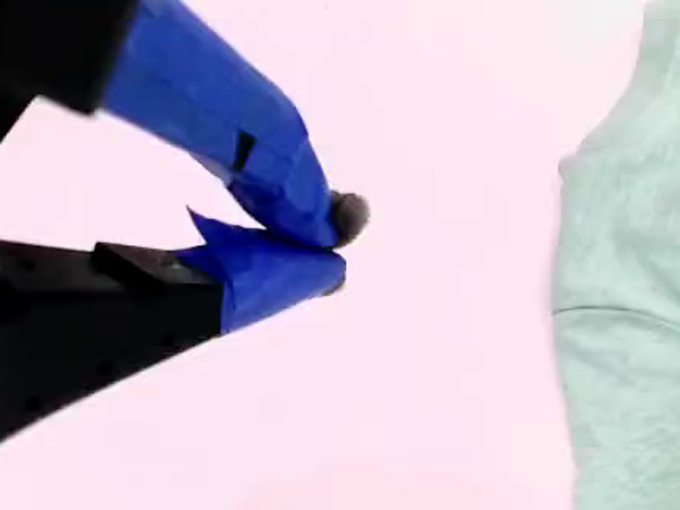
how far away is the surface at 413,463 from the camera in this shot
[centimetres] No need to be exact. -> Depth: 20 centimetres.
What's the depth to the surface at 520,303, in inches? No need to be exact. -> The surface at 520,303 sits about 8 inches away.
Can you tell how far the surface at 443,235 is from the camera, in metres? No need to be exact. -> About 0.23 metres from the camera.
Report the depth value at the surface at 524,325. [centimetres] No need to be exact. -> Its depth is about 19 centimetres.
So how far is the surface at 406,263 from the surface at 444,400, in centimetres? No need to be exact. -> It's about 6 centimetres.
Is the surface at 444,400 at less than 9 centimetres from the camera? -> No.
